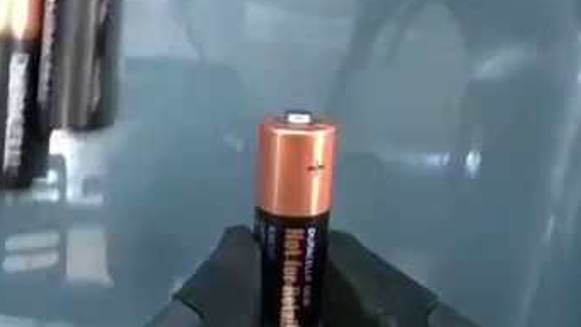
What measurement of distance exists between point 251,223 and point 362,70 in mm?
44

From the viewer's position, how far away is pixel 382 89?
13.3cm

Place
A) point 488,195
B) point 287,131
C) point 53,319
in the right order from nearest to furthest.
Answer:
point 287,131 < point 53,319 < point 488,195

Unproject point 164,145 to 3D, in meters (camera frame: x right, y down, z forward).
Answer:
(-0.029, -0.004, 0.122)

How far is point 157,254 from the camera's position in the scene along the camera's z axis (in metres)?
0.124

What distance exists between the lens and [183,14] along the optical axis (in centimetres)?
12.0

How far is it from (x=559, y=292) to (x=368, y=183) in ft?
0.188

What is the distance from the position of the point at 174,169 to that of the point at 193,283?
4.8 cm

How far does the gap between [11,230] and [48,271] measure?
1.2 centimetres

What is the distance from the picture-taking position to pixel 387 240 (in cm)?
13.7

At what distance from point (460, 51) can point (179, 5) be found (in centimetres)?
6.7

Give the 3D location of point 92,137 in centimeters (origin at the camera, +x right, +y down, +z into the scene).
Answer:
(-4.4, -0.6, 11.8)

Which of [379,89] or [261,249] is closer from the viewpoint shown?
[261,249]

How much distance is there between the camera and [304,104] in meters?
0.129

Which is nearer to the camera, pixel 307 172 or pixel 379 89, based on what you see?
pixel 307 172

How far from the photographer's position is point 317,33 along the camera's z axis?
0.128 meters

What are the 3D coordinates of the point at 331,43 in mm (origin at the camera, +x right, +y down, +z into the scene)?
(9, -28, 129)

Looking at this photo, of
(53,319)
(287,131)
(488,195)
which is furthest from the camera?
(488,195)

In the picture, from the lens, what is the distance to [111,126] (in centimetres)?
11.9

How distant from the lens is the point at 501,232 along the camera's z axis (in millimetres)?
143

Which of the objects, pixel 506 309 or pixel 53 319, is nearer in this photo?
pixel 53 319

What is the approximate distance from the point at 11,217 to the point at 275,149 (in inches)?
2.52

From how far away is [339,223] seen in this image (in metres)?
0.134
